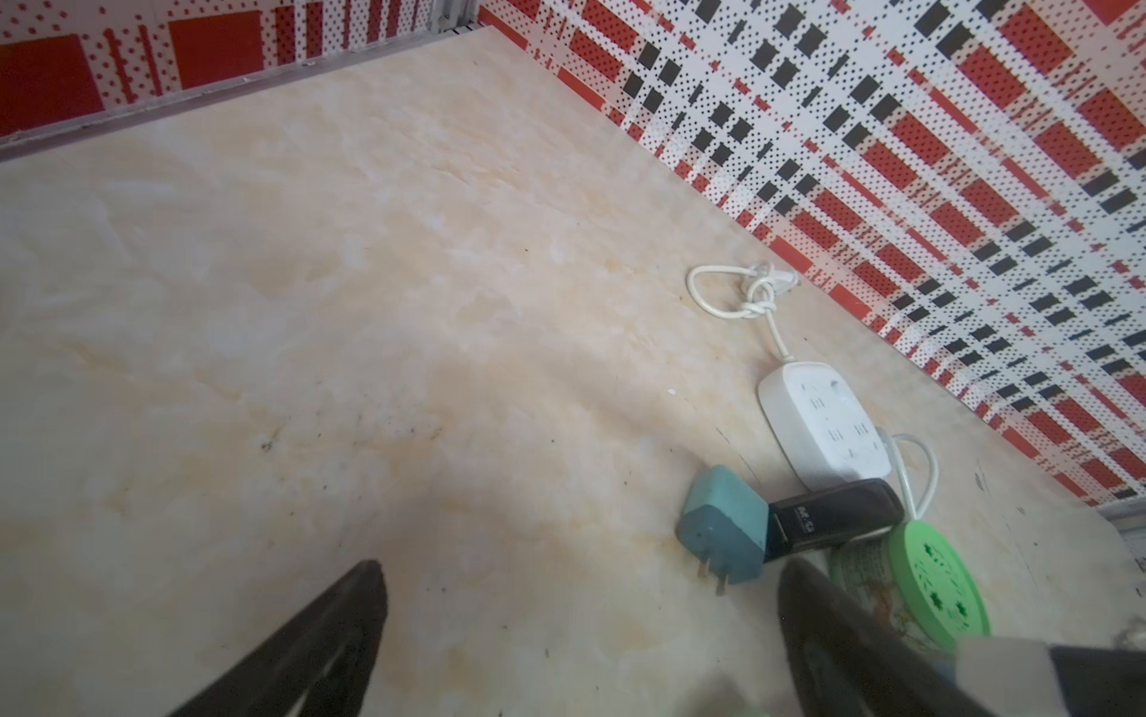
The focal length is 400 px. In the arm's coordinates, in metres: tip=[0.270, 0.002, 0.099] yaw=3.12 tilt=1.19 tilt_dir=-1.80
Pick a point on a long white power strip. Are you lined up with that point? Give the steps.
Long white power strip: pixel (837, 449)
Where the gripper would land, going straight down: (468, 635)
Error right in the image ≈ 0.250 m
Error up in the image ≈ 0.116 m
Image right, in the arm's axes = (cos(yaw), sin(yaw)) = (cos(3.12), sin(3.12)) = (-1.000, 0.022)
Image up, in the arm's axes = (-sin(yaw), cos(yaw)) = (-0.022, -1.000)
Move = error right × image right + error up × image up = 0.250 × (-1.000, 0.022) + 0.116 × (-0.022, -1.000) = (-0.253, -0.111) m
Target = tip + move = (0.270, 0.002) + (-0.253, -0.111) = (0.017, -0.109) m
Distance to move = √((-0.253)² + (-0.111)²) = 0.276 m
Lined up (within 0.02 m)? 0.276 ≥ 0.02, so no
